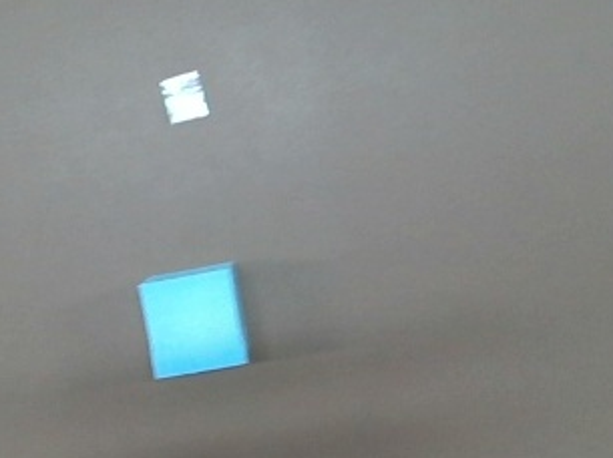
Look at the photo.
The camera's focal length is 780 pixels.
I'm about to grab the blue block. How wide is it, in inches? I'd say 2.4 in.
